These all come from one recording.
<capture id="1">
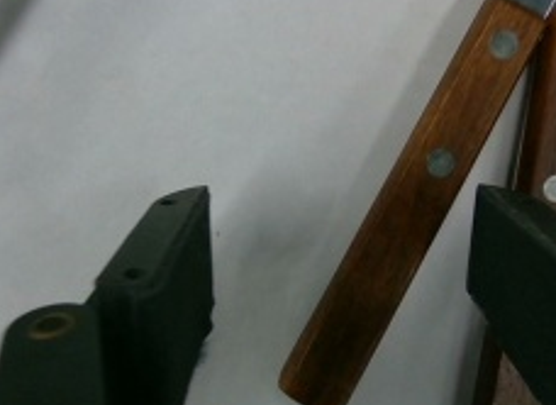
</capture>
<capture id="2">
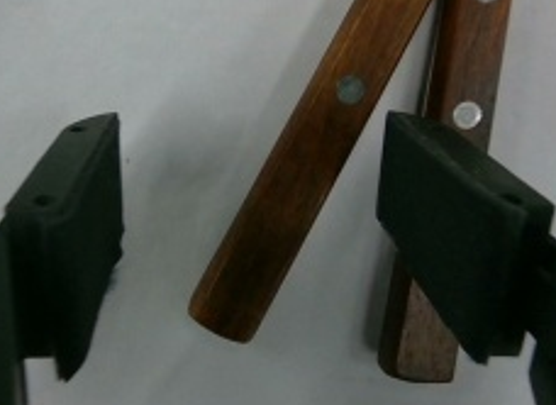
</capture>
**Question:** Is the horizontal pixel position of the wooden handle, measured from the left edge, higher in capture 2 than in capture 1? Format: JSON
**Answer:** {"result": "no"}

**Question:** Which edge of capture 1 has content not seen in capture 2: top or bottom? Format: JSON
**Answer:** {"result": "top"}

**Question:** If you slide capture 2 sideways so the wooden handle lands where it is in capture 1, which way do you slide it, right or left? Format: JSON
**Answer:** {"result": "right"}

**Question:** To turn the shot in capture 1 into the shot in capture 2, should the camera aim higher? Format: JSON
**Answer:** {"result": "no"}

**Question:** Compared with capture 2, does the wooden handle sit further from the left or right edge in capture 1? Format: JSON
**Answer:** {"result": "left"}

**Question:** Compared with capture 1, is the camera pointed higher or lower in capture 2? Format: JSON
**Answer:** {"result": "lower"}

